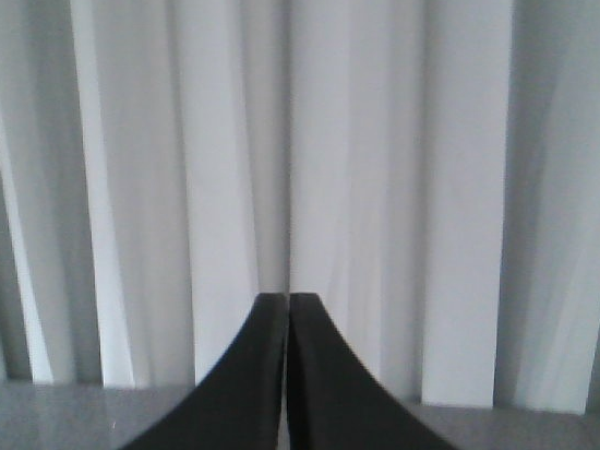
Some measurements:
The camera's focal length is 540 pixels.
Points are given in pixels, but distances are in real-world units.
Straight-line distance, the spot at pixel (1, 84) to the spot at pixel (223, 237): 33.0cm.
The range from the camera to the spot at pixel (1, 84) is 65.1cm.
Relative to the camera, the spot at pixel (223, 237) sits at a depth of 69.8cm.
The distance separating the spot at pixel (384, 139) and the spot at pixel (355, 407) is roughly 59.0cm.
